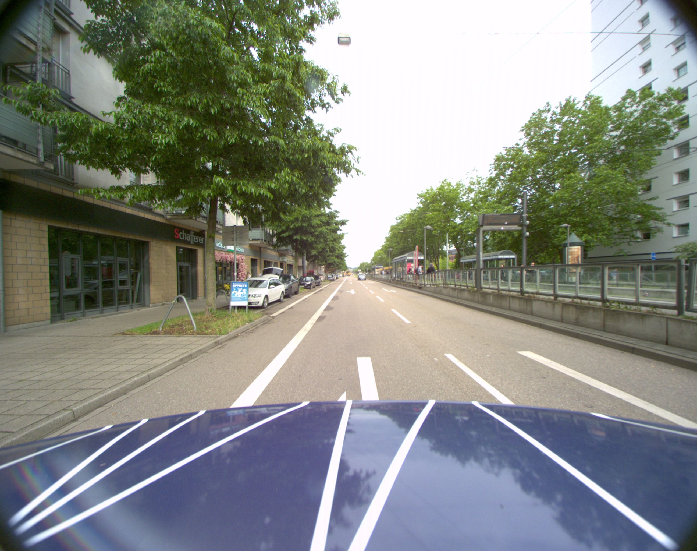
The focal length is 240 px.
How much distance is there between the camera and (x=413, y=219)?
4943cm

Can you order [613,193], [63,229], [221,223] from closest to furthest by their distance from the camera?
[63,229] → [221,223] → [613,193]

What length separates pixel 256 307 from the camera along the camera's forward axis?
1118 centimetres

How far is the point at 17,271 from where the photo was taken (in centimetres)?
661

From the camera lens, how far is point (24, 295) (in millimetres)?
6728

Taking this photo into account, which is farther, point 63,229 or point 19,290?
point 63,229

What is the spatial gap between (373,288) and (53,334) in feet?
71.7

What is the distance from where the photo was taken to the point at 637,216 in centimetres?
2934

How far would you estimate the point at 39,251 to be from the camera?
23.2ft

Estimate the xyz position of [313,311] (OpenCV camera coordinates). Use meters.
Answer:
(-1.71, 1.54, 11.39)

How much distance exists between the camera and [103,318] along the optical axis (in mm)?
9085

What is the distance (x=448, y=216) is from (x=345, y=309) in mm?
37721

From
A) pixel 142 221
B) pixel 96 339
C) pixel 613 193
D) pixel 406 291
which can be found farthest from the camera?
pixel 613 193

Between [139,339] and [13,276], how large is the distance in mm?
3967

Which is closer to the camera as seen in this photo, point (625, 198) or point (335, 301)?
point (335, 301)

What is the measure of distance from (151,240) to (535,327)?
14.8m

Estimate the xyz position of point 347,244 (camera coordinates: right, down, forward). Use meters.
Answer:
(-0.58, -7.27, 53.18)

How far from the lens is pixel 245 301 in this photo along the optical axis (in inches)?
359

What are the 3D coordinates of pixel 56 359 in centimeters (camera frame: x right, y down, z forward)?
(-577, 159, 482)

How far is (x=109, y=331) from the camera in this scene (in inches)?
281

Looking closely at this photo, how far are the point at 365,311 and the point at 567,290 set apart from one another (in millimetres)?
14393

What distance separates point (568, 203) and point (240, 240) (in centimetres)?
3245

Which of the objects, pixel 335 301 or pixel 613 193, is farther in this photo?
pixel 613 193
